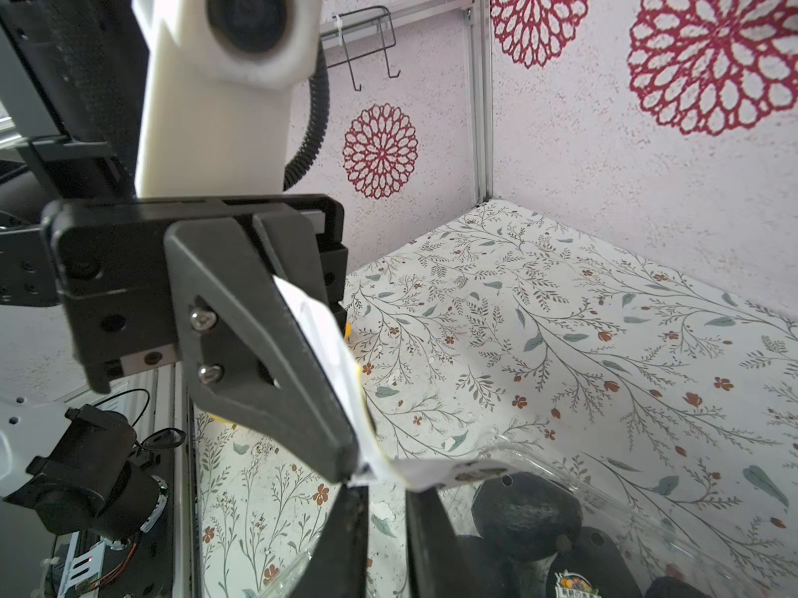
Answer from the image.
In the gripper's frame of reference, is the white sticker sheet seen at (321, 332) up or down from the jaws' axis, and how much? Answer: 4.3 cm up
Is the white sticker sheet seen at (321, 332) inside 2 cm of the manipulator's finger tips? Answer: no
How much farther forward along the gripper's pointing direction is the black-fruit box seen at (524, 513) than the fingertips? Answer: 10.0 cm
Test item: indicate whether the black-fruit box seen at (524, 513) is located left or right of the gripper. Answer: right
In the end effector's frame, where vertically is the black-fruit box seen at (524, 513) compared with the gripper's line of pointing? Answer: 17.1 cm down
